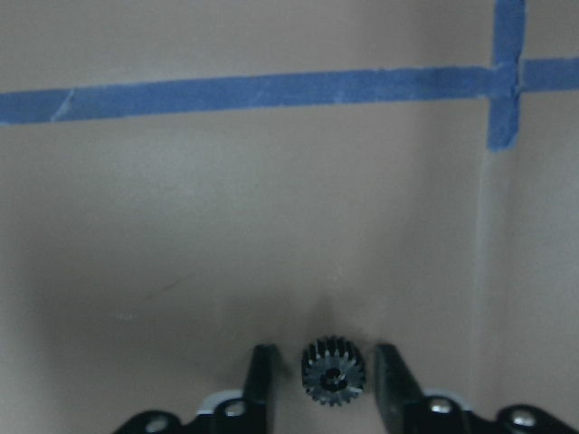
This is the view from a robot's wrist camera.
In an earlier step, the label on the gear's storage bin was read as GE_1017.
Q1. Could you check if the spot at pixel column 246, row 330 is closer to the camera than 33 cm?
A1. yes

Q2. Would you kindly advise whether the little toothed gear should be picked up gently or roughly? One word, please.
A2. Gently

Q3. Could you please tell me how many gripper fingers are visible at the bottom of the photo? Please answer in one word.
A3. Two

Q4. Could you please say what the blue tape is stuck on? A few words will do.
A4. On the pale, flat surface

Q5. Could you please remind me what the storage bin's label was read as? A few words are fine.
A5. GE_1017

